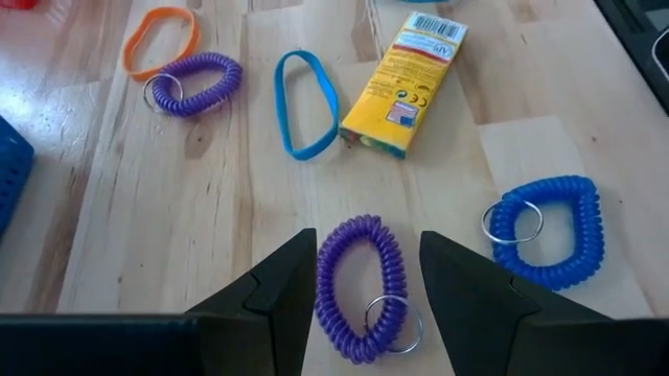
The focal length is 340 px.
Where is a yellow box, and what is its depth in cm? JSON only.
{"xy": [384, 118], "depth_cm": 17.2}
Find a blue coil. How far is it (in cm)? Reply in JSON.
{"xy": [570, 189], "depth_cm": 15.1}
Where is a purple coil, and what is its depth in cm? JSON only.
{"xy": [359, 349], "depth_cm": 13.5}
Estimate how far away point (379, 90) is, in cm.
18.0
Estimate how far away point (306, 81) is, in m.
0.206
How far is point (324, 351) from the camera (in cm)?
14.2
